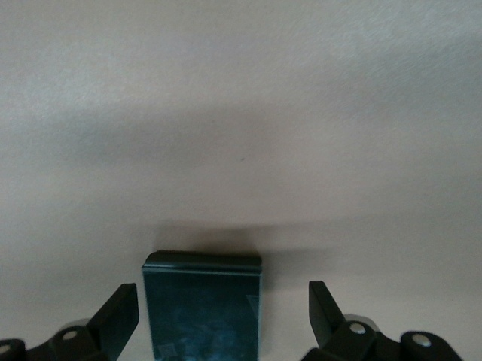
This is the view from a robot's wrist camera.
Input: How far away from the fingertips is the phone at 202,304? (in centimetres)
Output: 2.1 cm
